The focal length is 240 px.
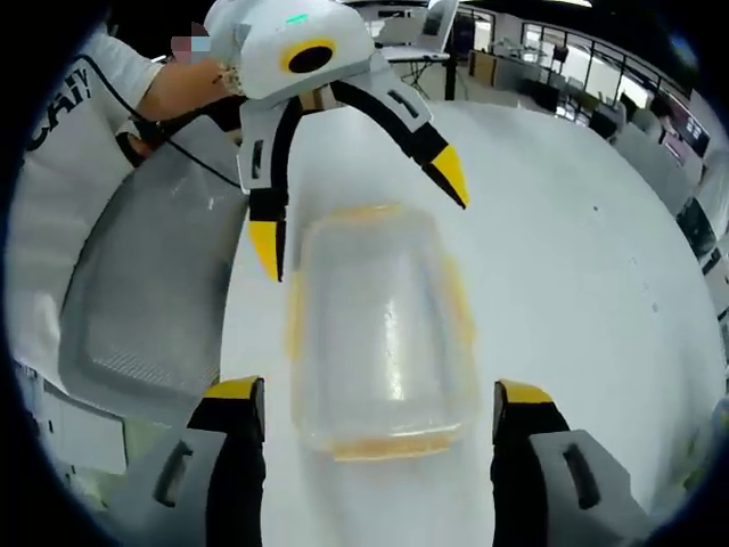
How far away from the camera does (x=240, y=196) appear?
0.35m

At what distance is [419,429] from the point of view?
0.540 ft

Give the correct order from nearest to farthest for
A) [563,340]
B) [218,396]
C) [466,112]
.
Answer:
[218,396] → [563,340] → [466,112]

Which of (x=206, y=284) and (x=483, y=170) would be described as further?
(x=483, y=170)

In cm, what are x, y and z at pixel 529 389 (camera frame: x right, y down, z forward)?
(6.6, 4.7, 7.9)

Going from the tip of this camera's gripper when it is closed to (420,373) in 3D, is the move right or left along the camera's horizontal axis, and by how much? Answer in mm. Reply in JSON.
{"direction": "right", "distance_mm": 28}

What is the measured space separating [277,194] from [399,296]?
14.3 centimetres

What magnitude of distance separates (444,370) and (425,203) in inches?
8.04

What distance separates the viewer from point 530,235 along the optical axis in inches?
10.12

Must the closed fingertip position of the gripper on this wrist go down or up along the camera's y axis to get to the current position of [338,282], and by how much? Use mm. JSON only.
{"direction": "up", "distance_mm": 51}

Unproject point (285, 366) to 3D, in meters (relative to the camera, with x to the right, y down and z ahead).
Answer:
(-0.081, 0.081, 0.201)

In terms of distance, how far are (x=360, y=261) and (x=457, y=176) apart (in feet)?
0.46

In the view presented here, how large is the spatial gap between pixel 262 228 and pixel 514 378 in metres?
0.23

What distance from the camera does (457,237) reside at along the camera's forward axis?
0.26 metres

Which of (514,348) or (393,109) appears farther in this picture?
(514,348)

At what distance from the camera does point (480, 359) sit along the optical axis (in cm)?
19.0

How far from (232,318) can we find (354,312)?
139mm

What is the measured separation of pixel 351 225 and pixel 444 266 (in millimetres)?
119

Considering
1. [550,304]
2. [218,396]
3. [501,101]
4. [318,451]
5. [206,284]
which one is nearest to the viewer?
[218,396]

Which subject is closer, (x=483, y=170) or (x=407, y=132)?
(x=407, y=132)

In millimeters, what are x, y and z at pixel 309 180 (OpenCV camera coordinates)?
(-100, -151, 346)

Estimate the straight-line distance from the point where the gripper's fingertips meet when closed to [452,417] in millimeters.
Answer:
88

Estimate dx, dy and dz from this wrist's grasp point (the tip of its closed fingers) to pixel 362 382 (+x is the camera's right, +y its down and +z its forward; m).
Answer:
(-0.021, 0.033, 0.062)

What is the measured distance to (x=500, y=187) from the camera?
30.8cm

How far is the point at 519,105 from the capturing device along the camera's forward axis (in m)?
2.52

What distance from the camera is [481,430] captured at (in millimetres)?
157

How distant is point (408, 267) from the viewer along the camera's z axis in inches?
9.69
